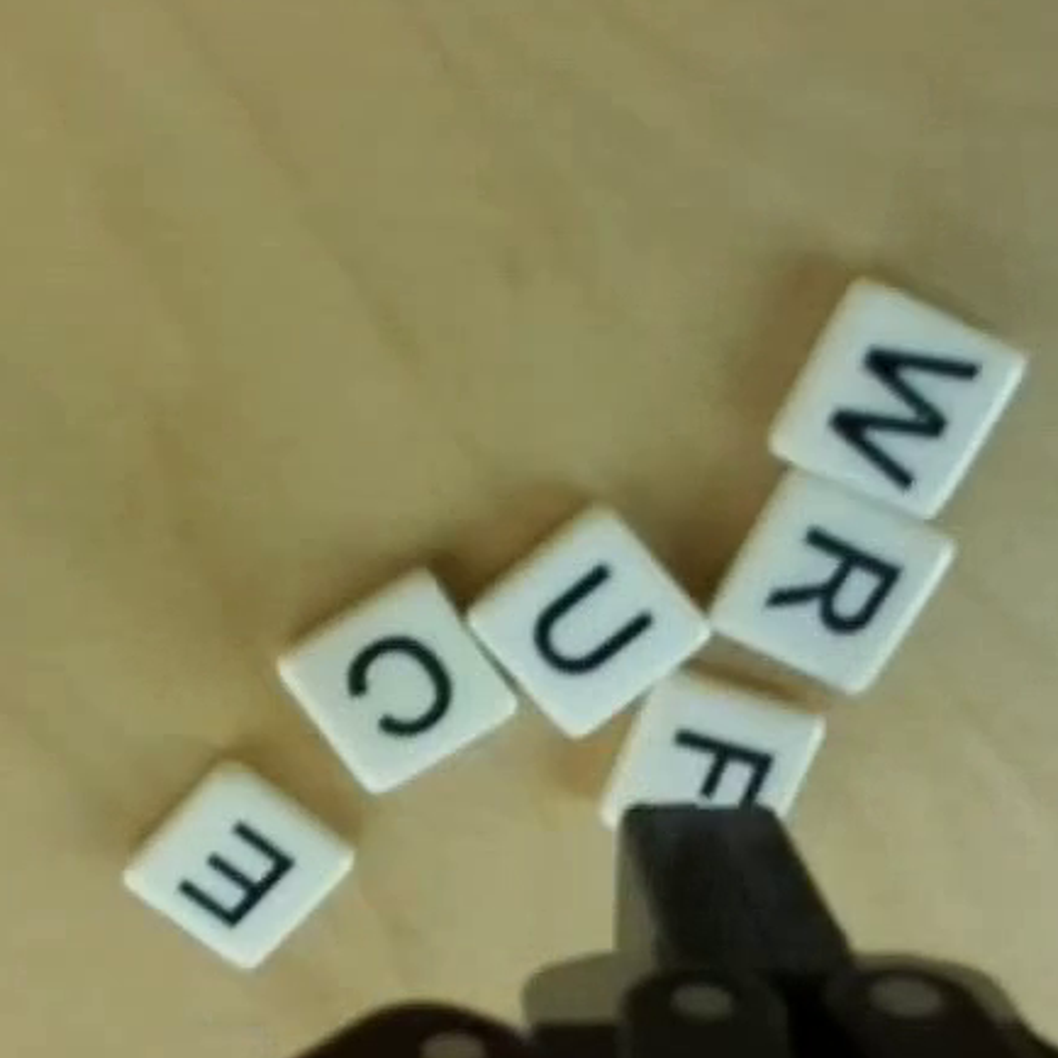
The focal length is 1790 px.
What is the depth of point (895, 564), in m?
0.179
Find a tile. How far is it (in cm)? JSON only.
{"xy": [588, 625], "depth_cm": 18.1}
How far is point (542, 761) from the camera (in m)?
0.191
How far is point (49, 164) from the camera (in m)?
0.166
